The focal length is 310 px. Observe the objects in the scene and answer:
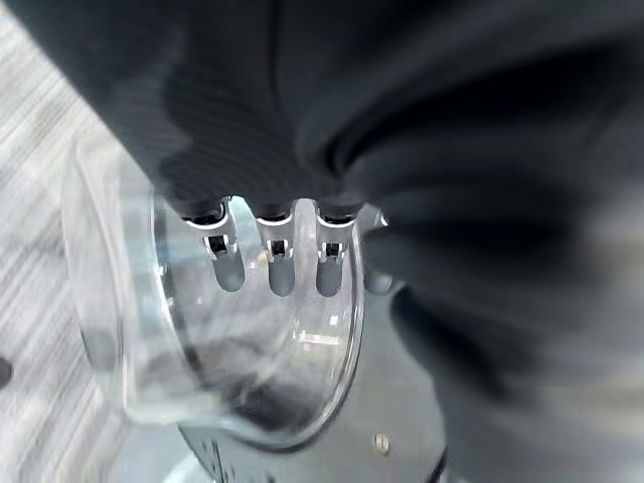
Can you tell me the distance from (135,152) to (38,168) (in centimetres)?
57.8

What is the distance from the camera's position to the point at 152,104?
0.215 ft

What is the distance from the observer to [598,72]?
3.9 centimetres

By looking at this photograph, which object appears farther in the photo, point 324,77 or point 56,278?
point 56,278

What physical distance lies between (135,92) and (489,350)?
90 mm

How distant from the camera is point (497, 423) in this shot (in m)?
0.07

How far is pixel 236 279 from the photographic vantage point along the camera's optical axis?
0.20 metres

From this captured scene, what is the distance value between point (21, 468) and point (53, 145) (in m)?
0.52

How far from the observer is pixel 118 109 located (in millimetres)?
68

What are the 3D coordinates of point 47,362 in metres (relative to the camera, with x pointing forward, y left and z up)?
(0.517, 0.461, -0.169)

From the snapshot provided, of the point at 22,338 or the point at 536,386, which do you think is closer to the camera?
the point at 536,386

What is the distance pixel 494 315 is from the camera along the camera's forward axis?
0.204 feet

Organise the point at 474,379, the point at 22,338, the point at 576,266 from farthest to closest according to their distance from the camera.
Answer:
the point at 22,338 > the point at 474,379 > the point at 576,266

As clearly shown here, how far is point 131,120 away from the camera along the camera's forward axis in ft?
0.23

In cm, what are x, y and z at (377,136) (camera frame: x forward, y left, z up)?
(6.2, -1.0, 2.4)

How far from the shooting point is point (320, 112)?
0.203 feet

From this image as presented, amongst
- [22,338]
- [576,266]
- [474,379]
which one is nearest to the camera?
[576,266]

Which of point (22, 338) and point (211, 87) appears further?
point (22, 338)

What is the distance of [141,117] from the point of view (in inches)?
2.74

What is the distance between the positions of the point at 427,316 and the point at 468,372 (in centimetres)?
1.5

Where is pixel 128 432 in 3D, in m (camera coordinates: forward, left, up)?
(0.608, 0.385, -0.331)

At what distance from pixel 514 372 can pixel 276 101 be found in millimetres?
74
